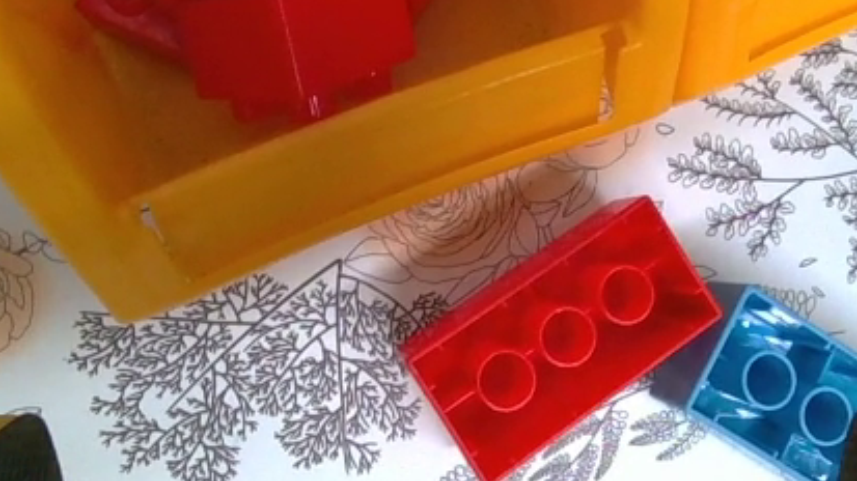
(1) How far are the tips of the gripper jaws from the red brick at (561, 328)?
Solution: approximately 0.084 metres
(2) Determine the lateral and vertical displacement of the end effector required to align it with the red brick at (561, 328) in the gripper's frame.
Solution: right: 0.026 metres, down: 0.038 metres
